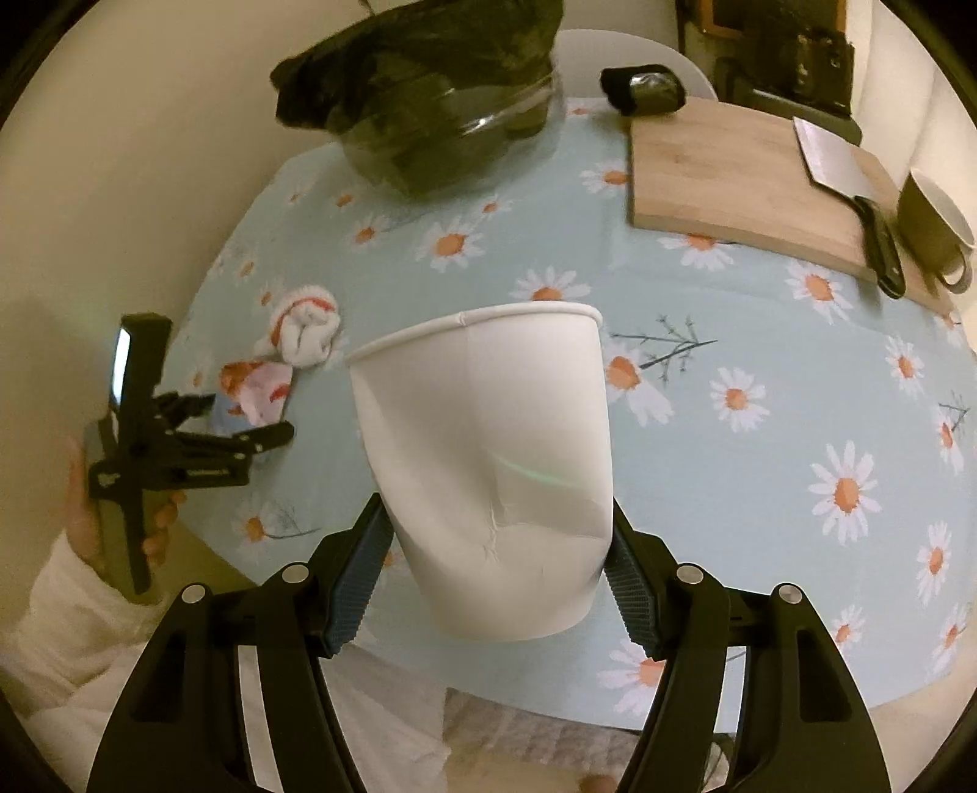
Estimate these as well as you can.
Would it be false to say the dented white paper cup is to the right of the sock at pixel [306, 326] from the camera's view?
no
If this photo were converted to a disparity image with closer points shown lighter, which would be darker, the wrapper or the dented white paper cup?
the wrapper
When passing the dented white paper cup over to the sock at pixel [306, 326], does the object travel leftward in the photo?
yes
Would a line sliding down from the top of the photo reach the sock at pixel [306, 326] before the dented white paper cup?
yes
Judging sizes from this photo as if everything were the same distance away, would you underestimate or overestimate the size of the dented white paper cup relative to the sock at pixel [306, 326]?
overestimate
